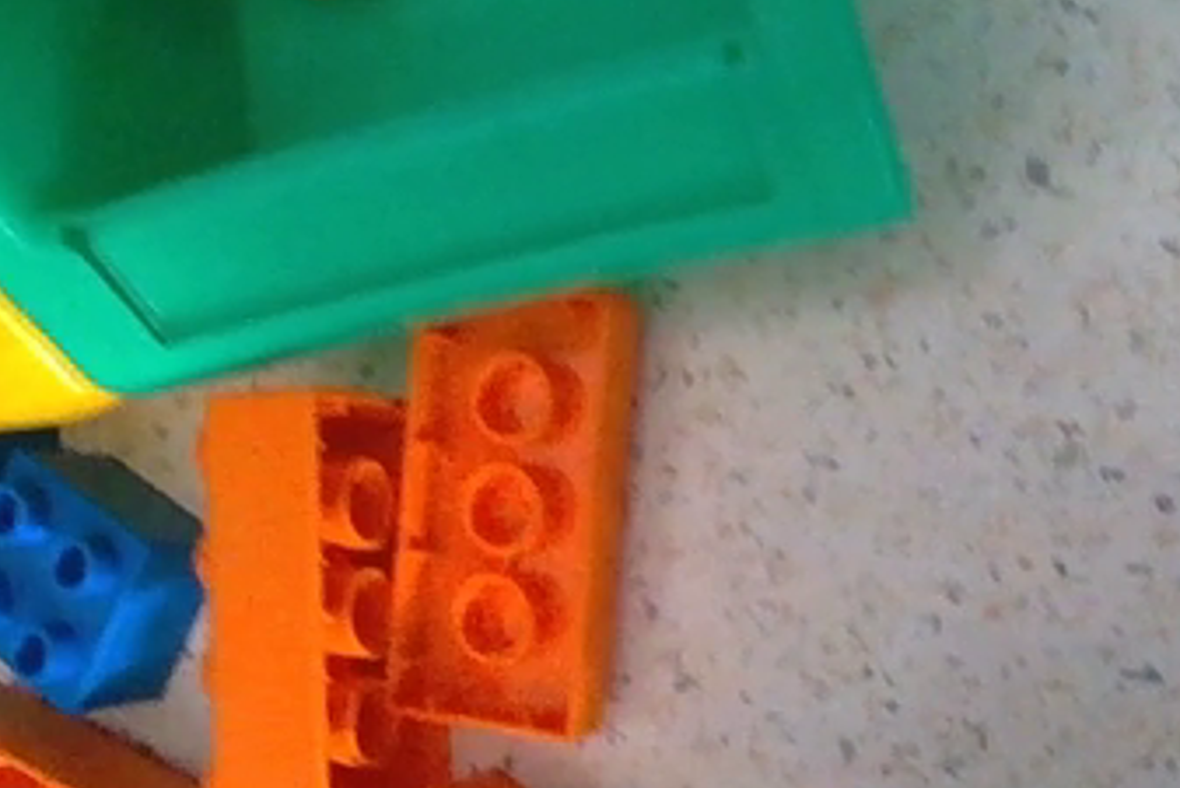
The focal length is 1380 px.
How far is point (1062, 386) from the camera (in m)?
0.18
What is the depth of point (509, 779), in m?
0.21
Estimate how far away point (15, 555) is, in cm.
21.8
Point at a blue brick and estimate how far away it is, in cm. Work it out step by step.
Location: (82, 586)
Endpoints: (34, 689), (123, 468)
Size in pixels = sqrt((123 - 34)**2 + (689 - 468)**2) = 238 px
Physical size ~ 3.9 cm
Distance from the camera = focal length * physical size / size in pixels = 1380 * 3.9 / 238 = 22.6 cm
